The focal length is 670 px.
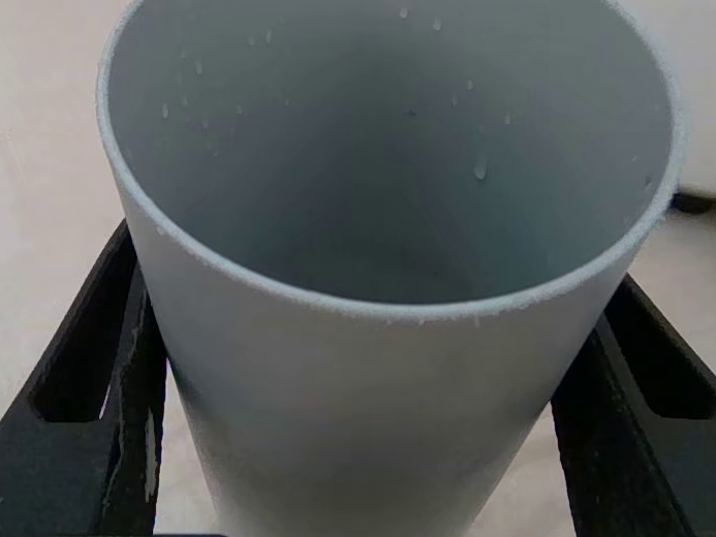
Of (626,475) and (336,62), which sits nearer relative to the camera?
(626,475)

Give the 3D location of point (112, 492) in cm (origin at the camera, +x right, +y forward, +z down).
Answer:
(-2.9, 7.7, 2.6)

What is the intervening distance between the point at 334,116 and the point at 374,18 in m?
0.020

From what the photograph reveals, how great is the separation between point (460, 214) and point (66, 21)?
360 millimetres

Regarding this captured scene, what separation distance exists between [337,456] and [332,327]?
2.8cm

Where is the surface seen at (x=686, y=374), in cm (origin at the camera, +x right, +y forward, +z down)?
(4.5, 9.9, 1.5)

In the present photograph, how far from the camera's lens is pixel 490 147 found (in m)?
0.120

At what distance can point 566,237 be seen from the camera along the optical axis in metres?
0.111

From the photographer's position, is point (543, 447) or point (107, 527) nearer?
point (107, 527)

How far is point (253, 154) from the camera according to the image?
122 mm

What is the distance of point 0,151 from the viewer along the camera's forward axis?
0.298m

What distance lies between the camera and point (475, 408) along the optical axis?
0.081 meters

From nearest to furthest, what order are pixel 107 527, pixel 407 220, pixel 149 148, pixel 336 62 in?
1. pixel 107 527
2. pixel 149 148
3. pixel 336 62
4. pixel 407 220

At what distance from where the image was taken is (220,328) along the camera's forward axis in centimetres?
7.5

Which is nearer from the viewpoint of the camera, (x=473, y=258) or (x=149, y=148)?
(x=149, y=148)

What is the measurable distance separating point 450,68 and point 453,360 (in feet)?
0.206

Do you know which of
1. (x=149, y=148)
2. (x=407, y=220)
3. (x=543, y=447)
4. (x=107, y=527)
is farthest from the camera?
(x=543, y=447)

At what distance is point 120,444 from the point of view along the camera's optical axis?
0.273 ft

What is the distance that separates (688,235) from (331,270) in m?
0.198

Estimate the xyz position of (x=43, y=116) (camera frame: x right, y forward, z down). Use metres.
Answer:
(-0.158, 0.321, -0.077)

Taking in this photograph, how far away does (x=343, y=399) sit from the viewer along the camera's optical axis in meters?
0.075

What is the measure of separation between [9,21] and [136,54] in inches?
14.87

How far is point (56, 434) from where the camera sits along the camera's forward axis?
0.081 metres
